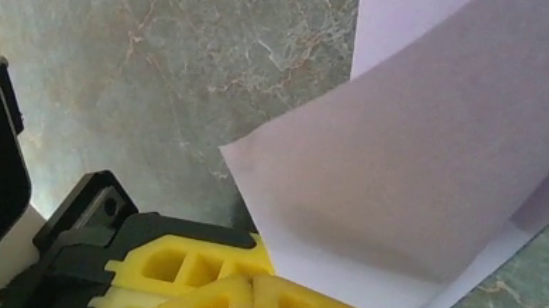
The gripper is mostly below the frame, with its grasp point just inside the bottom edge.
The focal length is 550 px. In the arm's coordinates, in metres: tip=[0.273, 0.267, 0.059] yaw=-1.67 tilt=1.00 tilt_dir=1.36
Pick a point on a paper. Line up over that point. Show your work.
Paper: at (407, 141)
Going straight down, the gripper lands at: (417, 231)
Offset right in the image ≈ -0.005 m
Offset up in the image ≈ 0.019 m
Image right, in the arm's axes = (cos(yaw), sin(yaw)) = (cos(-1.67), sin(-1.67)) = (-0.099, -0.995)
Image up, in the arm's axes = (-sin(yaw), cos(yaw)) = (0.995, -0.099)
Move = offset right × image right + offset up × image up = -0.005 × (-0.099, -0.995) + 0.019 × (0.995, -0.099) = (0.019, 0.003) m
New position = tip + move = (0.273, 0.267) + (0.019, 0.003) = (0.292, 0.270) m
Length of the move = √(0.019² + 0.003²) = 0.019 m
Lined up to begin with (within 0.02 m)? 0.019 < 0.02, so yes
